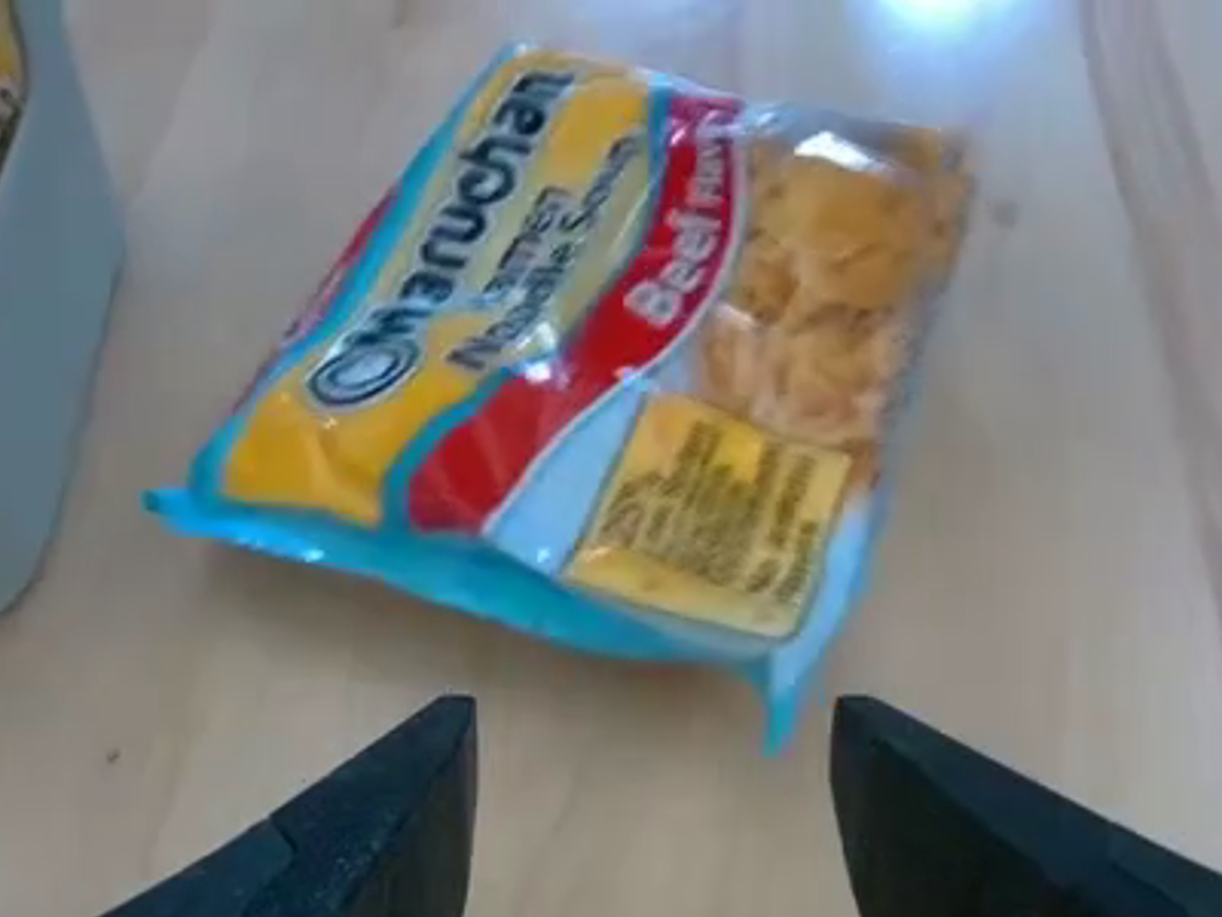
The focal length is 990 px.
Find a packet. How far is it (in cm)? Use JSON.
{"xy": [560, 426], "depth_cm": 16.5}
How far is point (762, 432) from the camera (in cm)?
16.7
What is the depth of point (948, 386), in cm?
21.4
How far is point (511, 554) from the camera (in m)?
0.156
